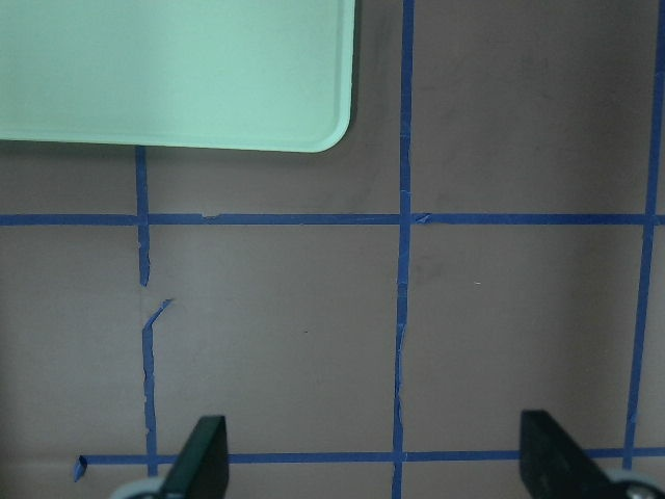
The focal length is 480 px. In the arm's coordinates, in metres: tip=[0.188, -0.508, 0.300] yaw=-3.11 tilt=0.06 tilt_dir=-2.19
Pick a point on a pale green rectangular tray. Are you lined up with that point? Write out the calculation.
Pale green rectangular tray: at (167, 62)
Going straight down, the gripper lands at: (338, 293)
Error right in the image ≈ -0.147 m
Error up in the image ≈ 0.215 m
Image right, in the arm's axes = (cos(yaw), sin(yaw)) = (cos(-3.11), sin(-3.11)) = (-1.000, -0.032)
Image up, in the arm's axes = (-sin(yaw), cos(yaw)) = (0.032, -1.000)
Move = error right × image right + error up × image up = -0.147 × (-1.000, -0.032) + 0.215 × (0.032, -1.000) = (0.154, -0.210) m
Goal = tip + move = (0.188, -0.508) + (0.154, -0.210) = (0.342, -0.718) m
Distance to move = √(0.154² + (-0.210)²) = 0.260 m
Lined up (within 0.02 m)? 0.260 ≥ 0.02, so no
